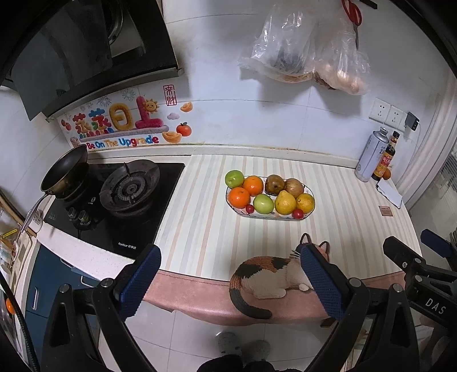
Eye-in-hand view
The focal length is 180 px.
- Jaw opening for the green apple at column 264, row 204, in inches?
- Approximately 2.4 inches.
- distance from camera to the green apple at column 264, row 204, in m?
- Approximately 0.471 meters.
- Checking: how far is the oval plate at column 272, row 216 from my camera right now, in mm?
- Approximately 483 millimeters.
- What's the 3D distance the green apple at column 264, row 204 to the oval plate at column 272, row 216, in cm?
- Approximately 4.4 centimeters.
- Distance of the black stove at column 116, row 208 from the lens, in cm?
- Approximately 48.7 centimeters.
